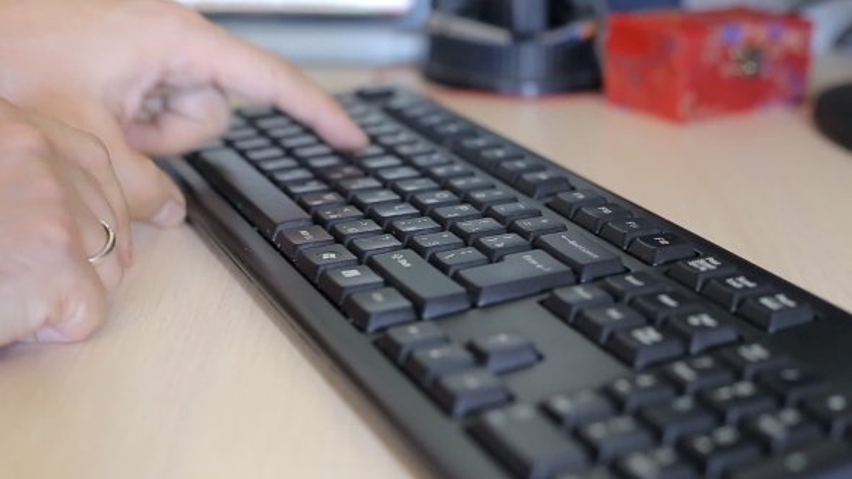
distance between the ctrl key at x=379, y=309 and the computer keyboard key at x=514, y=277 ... 4.1 centimetres
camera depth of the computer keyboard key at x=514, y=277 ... 38.1 centimetres
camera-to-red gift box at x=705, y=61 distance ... 56.5 centimetres
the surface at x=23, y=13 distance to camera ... 46.7 centimetres
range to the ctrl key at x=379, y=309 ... 36.8 centimetres
